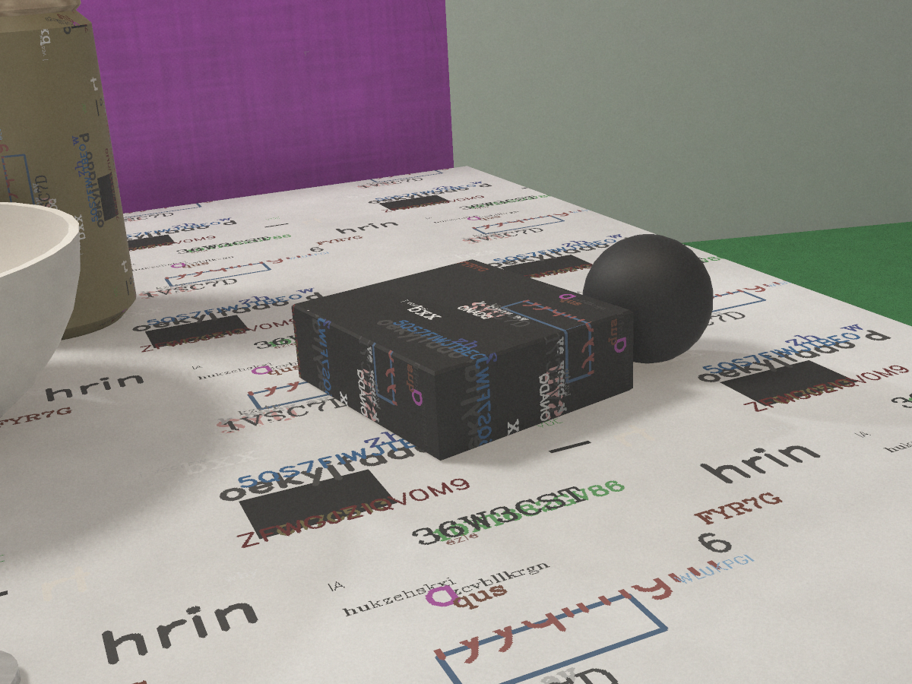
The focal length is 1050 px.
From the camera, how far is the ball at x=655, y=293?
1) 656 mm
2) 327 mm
2
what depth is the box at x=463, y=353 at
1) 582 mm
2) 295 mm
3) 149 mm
2
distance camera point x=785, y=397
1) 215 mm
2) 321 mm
2
